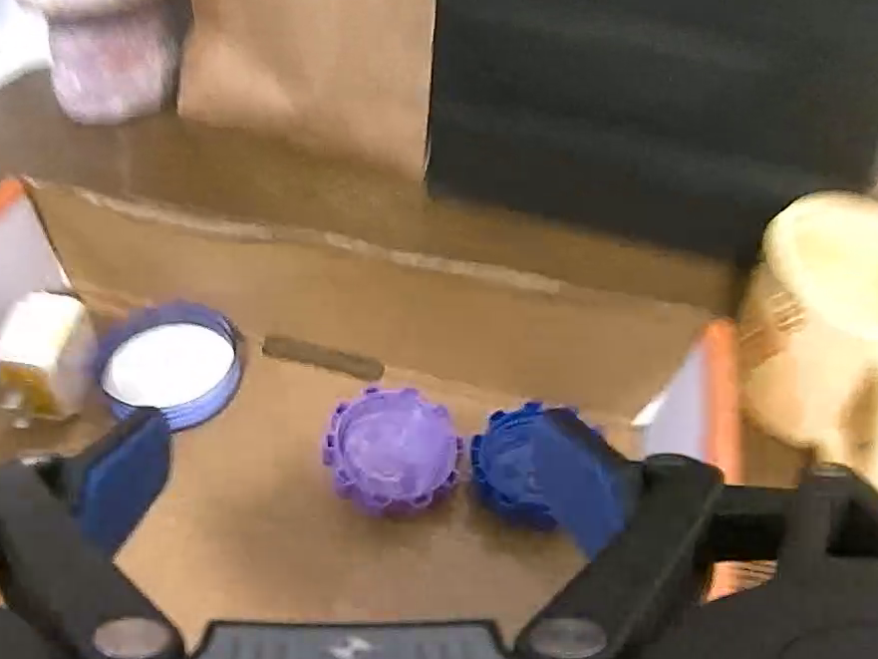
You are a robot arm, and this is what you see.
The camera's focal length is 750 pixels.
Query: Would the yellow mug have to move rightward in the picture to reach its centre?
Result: no
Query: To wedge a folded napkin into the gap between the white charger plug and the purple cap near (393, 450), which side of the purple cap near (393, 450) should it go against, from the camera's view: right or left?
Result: left
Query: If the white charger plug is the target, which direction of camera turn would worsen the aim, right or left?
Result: right
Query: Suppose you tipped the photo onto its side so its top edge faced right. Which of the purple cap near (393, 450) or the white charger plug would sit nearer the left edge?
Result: the purple cap
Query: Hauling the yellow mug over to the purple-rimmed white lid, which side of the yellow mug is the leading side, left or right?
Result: left
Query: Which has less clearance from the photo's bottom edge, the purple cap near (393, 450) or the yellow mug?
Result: the purple cap
